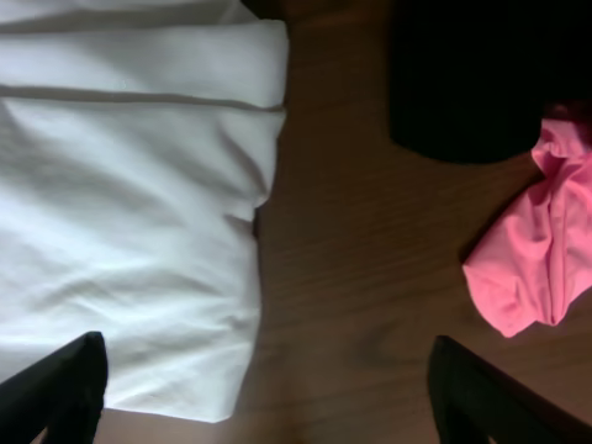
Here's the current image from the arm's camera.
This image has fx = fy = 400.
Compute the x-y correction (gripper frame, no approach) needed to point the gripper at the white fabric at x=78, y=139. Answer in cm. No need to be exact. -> left 9 / up 3
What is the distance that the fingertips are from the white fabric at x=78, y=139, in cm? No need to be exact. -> 14
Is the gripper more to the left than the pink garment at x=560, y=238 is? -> yes
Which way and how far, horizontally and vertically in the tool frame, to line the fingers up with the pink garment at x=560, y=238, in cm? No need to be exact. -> right 17 / down 4
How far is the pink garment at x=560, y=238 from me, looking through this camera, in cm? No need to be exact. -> 23
